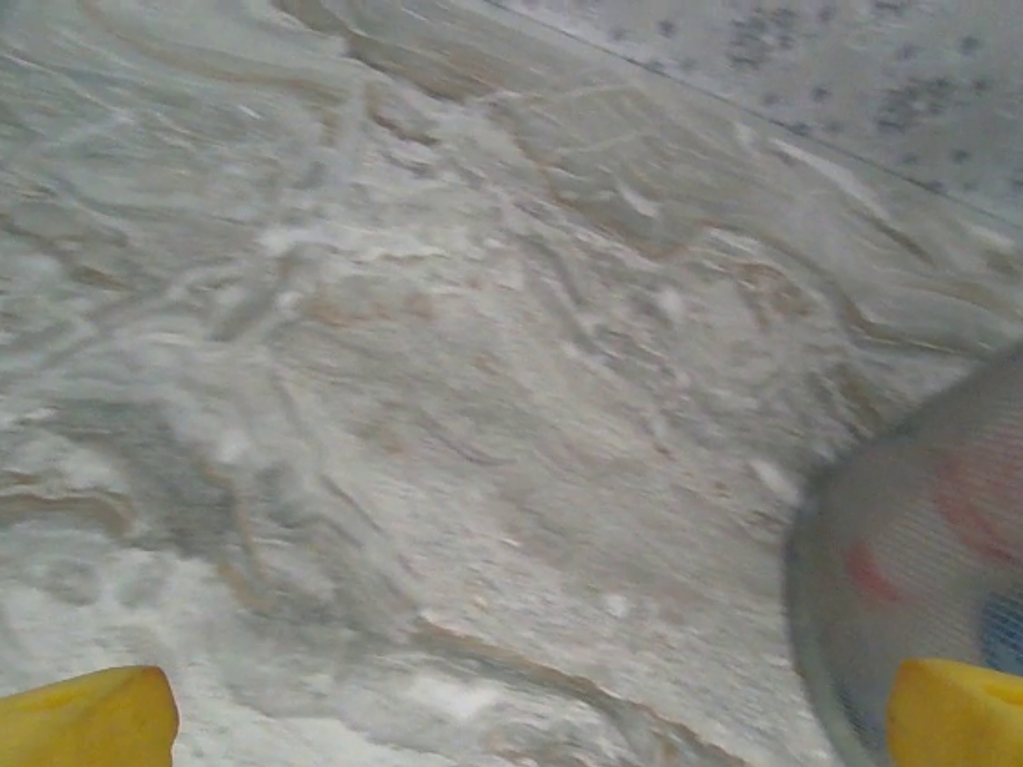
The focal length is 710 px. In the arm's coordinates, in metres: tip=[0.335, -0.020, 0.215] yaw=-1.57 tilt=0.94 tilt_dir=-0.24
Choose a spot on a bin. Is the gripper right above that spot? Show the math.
Bin: pixel (964, 526)
Spot straight below the gripper: (363, 752)
Error right in the picture: about 0.198 m
Error up in the picture: about 0.075 m
Picture right, in the arm's axes = (cos(yaw), sin(yaw)) = (cos(-1.57), sin(-1.57)) = (0.001, -1.000)
Picture up, in the arm's axes = (-sin(yaw), cos(yaw)) = (1.000, 0.001)
Move = error right * picture right + error up * picture up = 0.198 * (0.001, -1.000) + 0.075 * (1.000, 0.001) = (0.075, -0.198) m
Target = tip + move = (0.335, -0.020) + (0.075, -0.198) = (0.410, -0.218) m
Distance to move = sqrt(0.075^2 + (-0.198)^2) = 0.212 m
Lined up (within 0.02 m)? 0.212 >= 0.02, so no
